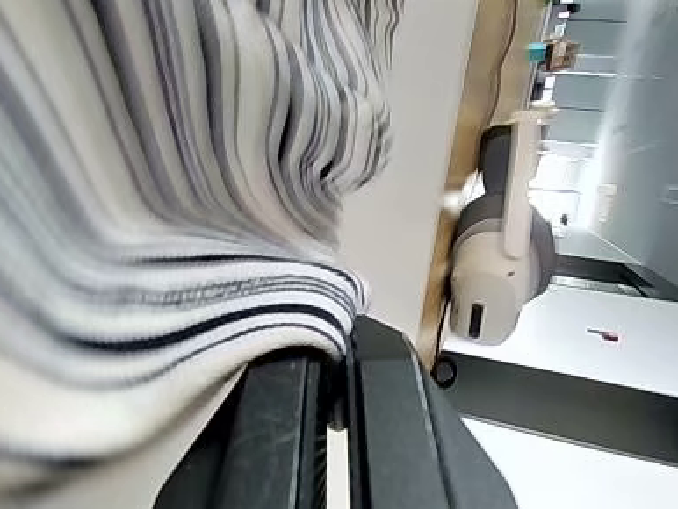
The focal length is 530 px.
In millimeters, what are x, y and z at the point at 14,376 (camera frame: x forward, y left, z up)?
(81, 50, -19)

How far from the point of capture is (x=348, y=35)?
0.139 metres

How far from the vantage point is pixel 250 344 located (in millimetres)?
84

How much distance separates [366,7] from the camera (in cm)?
14.6

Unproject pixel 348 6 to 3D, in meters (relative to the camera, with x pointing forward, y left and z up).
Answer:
(0.139, -0.002, 0.062)

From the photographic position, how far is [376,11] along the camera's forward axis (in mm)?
151

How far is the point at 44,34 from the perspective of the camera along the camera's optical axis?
0.078 meters

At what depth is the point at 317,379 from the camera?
0.242ft

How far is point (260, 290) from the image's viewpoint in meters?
0.091

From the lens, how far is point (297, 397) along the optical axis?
0.232ft

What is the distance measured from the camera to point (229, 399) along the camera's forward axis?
7.3 cm

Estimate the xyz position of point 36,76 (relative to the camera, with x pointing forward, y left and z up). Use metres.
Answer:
(0.078, 0.043, 0.025)
